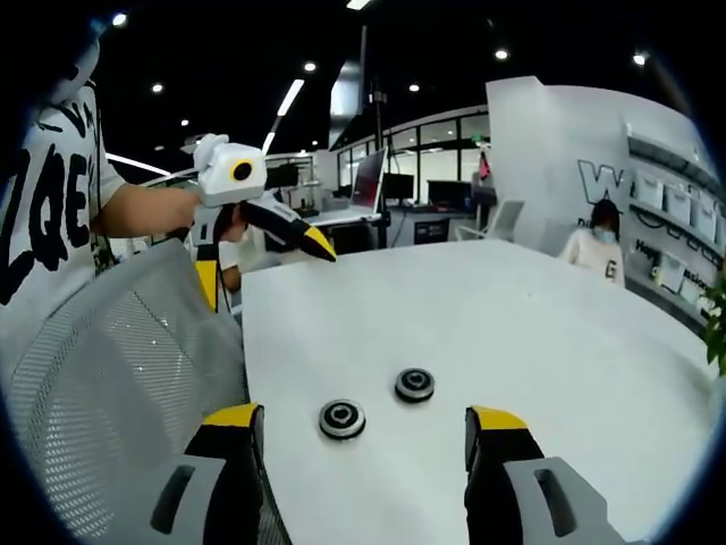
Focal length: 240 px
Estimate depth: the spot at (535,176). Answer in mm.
1531 mm.
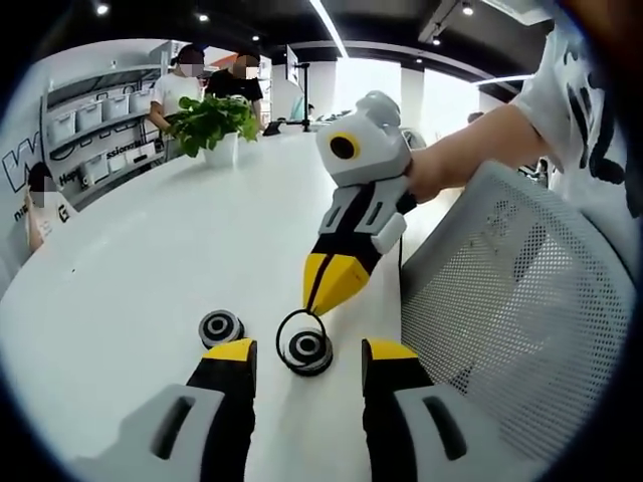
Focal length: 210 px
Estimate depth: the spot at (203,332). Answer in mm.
167 mm.
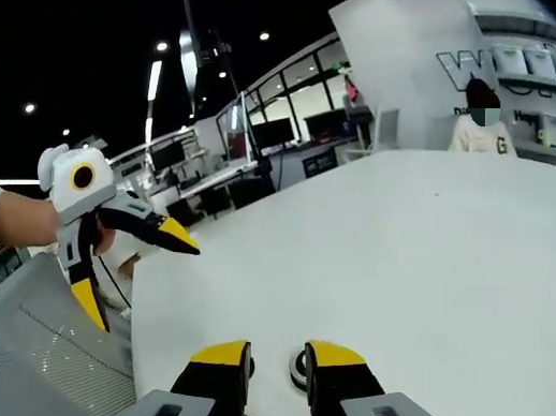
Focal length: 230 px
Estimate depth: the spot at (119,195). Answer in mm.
215 mm.
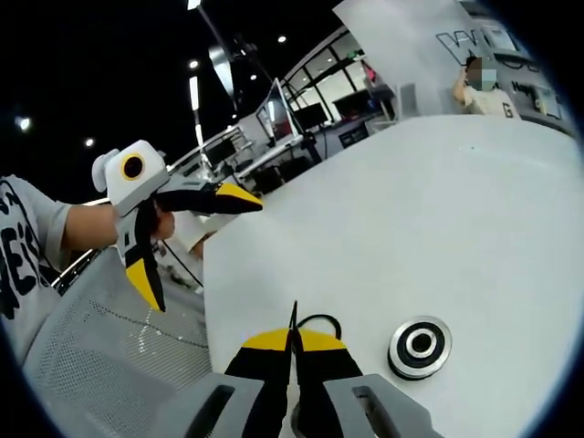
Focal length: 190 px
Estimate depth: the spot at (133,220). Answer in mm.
146 mm.
